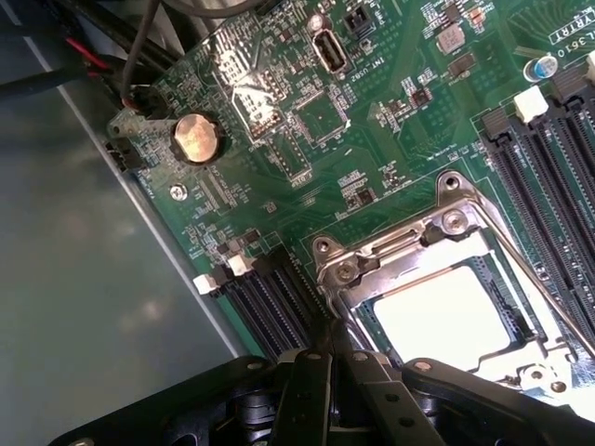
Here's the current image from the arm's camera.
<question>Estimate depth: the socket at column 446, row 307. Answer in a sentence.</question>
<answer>The range from the camera to the socket at column 446, row 307 is 5.5 in.</answer>
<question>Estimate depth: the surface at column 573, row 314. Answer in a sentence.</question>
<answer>The range from the camera to the surface at column 573, row 314 is 5.2 in.</answer>
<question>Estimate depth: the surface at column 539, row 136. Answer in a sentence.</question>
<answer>The range from the camera to the surface at column 539, row 136 is 4.6 in.</answer>
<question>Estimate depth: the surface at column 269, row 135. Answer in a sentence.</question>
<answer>The range from the camera to the surface at column 269, row 135 is 5.8 in.</answer>
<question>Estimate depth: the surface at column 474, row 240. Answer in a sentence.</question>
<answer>The range from the camera to the surface at column 474, row 240 is 5.2 in.</answer>
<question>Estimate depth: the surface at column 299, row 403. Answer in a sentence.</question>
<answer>The range from the camera to the surface at column 299, row 403 is 3.2 in.</answer>
